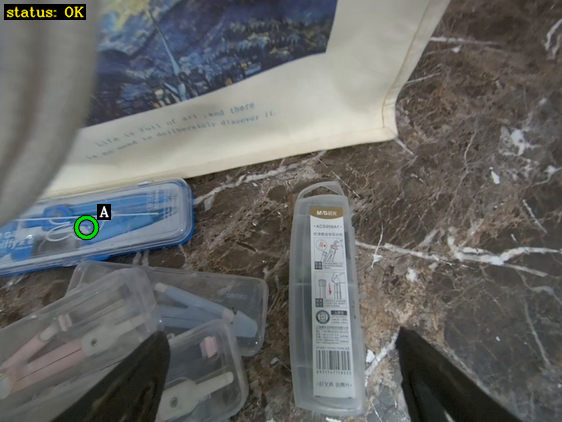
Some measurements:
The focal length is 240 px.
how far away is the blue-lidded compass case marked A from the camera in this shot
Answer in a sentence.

Judging by eye, the blue-lidded compass case marked A is 17.9 cm from the camera.

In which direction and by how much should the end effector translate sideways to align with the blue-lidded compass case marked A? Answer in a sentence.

The horizontal offset in the image from the tool tip to the blue-lidded compass case marked A is 14.9 cm left.

